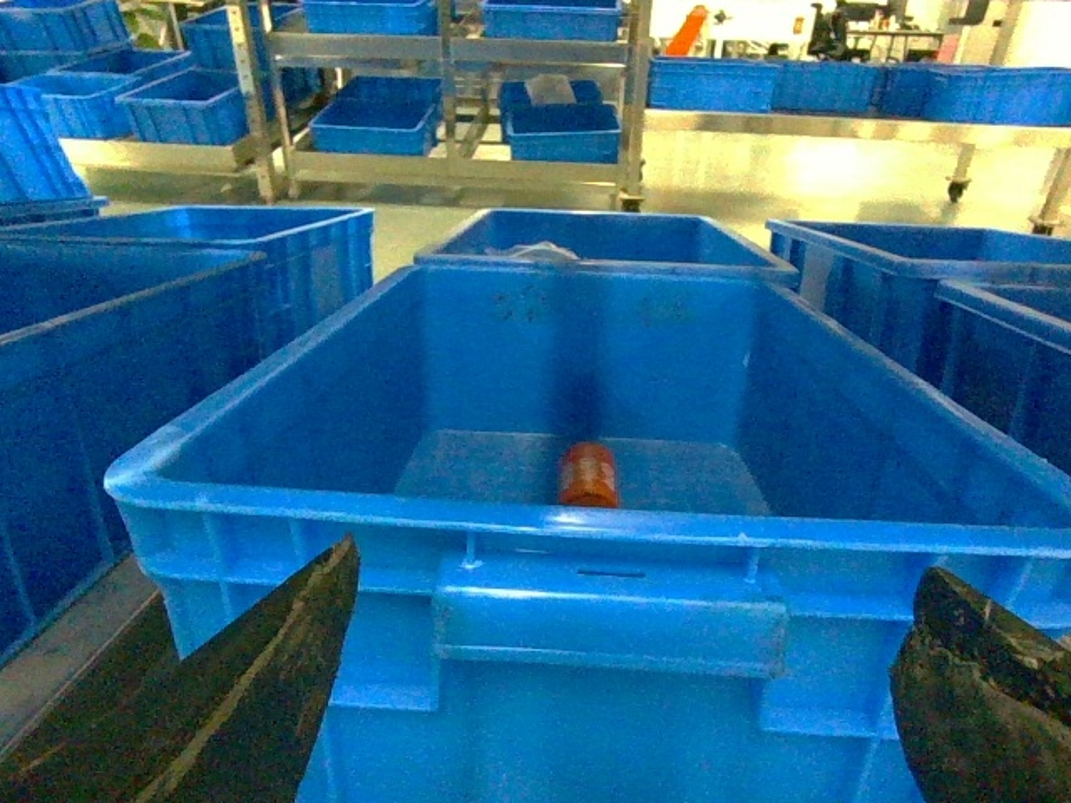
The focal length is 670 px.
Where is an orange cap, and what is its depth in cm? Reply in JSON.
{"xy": [588, 474], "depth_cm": 46.9}
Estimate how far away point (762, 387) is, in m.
0.559
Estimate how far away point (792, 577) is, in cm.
19.7
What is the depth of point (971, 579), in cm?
20.0
